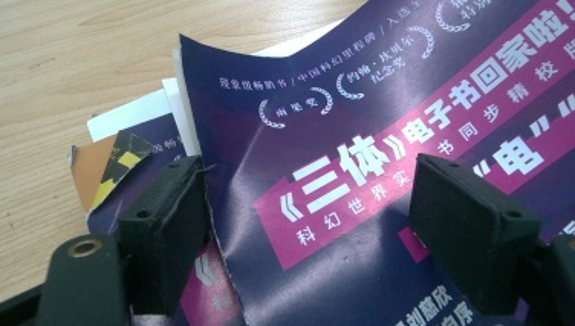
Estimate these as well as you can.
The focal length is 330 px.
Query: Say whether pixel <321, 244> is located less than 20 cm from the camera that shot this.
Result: Yes
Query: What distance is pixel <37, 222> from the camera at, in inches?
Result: 5.3 in
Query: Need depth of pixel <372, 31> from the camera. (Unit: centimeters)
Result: 13.4 cm
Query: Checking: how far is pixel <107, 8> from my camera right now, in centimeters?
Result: 21.2 cm
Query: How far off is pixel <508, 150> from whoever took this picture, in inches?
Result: 4.0 in
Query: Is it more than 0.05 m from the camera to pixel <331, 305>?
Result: Yes
